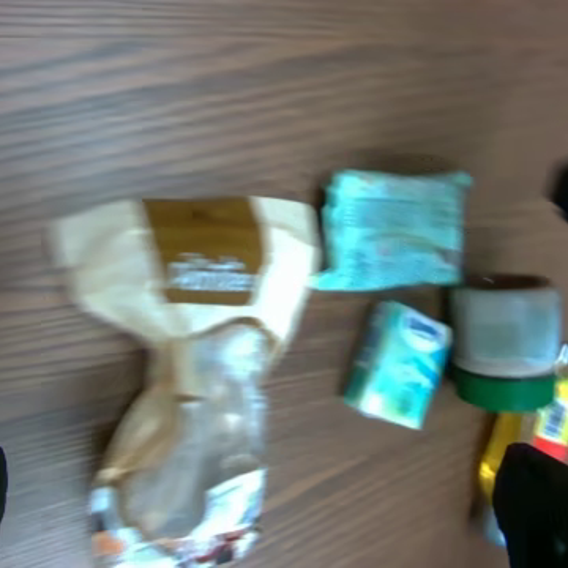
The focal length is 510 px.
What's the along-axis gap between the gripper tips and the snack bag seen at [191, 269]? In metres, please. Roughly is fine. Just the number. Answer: 0.16
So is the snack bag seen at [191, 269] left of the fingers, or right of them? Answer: left
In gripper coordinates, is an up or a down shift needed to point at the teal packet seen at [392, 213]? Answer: down
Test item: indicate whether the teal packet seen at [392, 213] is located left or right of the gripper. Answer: right
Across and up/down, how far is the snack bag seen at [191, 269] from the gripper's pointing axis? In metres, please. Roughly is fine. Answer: left by 0.03 and down by 0.03
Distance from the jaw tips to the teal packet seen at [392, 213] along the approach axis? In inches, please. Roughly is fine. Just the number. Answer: 9
